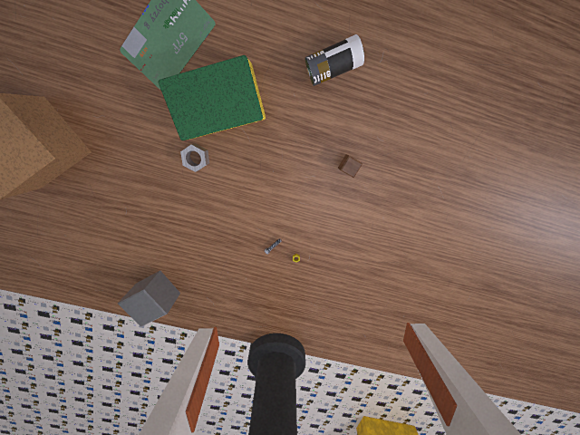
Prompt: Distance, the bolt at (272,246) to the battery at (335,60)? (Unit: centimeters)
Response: 21.4 centimetres

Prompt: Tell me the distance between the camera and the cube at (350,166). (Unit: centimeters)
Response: 27.2 centimetres

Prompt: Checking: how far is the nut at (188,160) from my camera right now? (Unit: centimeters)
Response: 28.1 centimetres

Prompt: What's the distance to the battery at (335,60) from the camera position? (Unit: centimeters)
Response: 22.9 centimetres

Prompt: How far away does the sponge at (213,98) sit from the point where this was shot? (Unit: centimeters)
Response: 23.5 centimetres

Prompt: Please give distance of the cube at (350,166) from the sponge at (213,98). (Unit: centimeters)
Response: 15.2 centimetres

